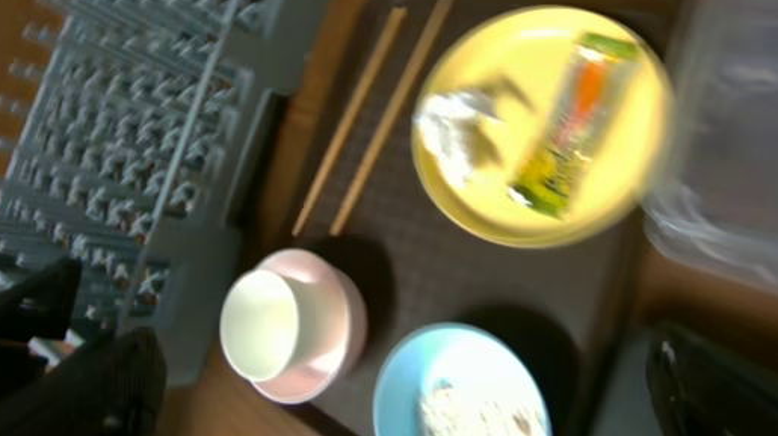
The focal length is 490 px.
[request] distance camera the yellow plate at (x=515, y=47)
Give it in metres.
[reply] 0.398 metres
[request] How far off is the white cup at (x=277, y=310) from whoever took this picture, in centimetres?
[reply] 36.6 centimetres
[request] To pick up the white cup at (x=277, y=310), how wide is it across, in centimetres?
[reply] 8.7 centimetres
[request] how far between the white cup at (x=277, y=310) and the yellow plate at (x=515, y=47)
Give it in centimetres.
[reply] 27.9 centimetres
